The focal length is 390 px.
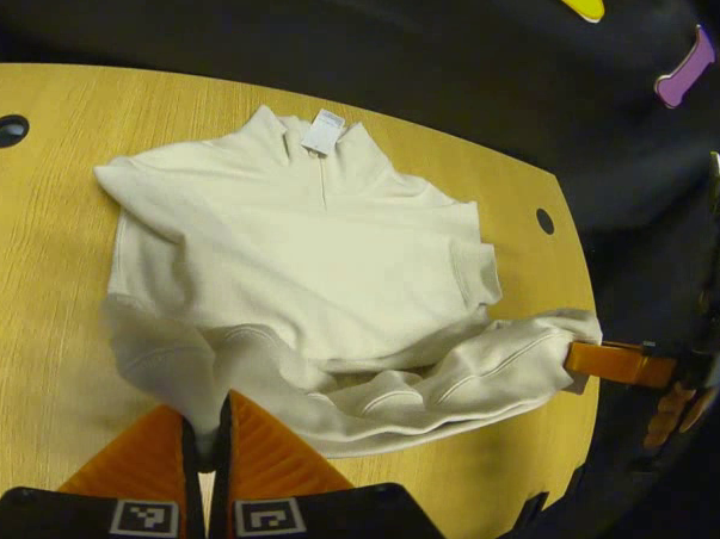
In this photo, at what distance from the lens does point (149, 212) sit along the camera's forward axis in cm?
27.1

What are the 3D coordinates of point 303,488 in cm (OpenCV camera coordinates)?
(-0.8, 6.3, 8.3)

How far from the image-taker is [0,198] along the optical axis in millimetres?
219

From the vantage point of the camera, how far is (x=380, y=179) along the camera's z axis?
1.354 ft

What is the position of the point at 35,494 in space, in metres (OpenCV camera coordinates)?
(-0.056, 0.056, 0.043)

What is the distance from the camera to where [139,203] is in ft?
0.88

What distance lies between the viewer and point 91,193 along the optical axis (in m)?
0.27

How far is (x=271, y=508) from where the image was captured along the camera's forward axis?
0.06m

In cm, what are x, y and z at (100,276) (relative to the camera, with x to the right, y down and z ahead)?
(-20.2, 0.9, 25.0)

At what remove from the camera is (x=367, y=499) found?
70 mm

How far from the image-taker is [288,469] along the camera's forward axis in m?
0.09

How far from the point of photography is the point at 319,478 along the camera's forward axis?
0.09 m
